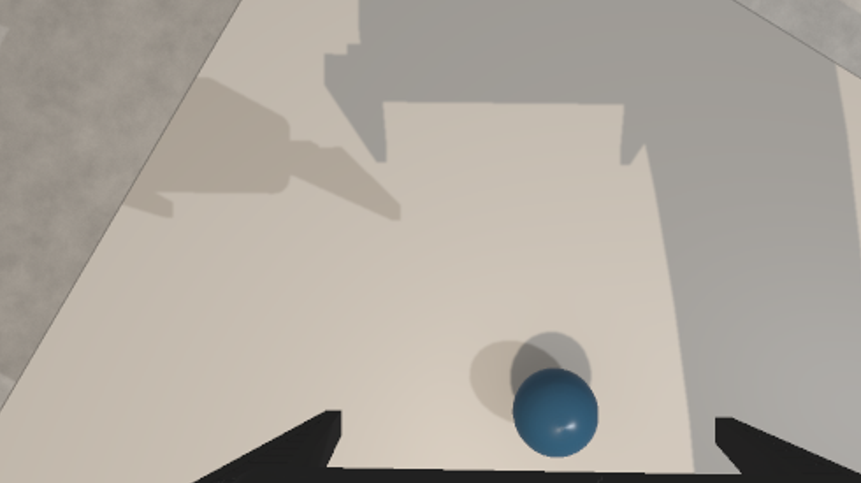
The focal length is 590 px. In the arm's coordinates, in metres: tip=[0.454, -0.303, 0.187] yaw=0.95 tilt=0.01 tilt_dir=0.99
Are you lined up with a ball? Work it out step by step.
Ball: pixel (556, 413)
Where the gripper would land: (501, 321)
Gap right in the image ~ 0.022 m
Gap up in the image ~ -0.032 m
Image right, in the arm's axes = (cos(yaw), sin(yaw)) = (cos(0.95), sin(0.95)) = (0.582, 0.813)
Image up, in the arm's axes = (-sin(yaw), cos(yaw)) = (-0.813, 0.582)
Move = gap right * image right + gap up * image up = 0.022 * (0.582, 0.813) + (-0.032) * (-0.813, 0.582) = (0.039, -0.001) m
Goal = tip + move = (0.454, -0.303) + (0.039, -0.001) = (0.493, -0.304) m
Length of the move = sqrt(0.039**2 + (-0.001)**2) = 0.039 m
Lined up (within 0.02 m)? 0.039 >= 0.02, so no
